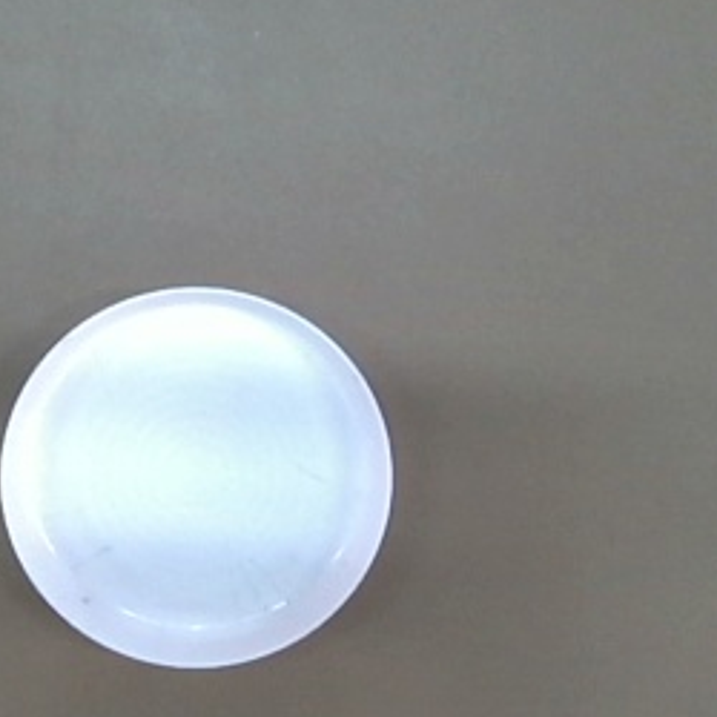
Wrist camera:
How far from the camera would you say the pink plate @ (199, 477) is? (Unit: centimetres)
54.1 centimetres from the camera.

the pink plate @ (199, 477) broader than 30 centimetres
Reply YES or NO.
NO

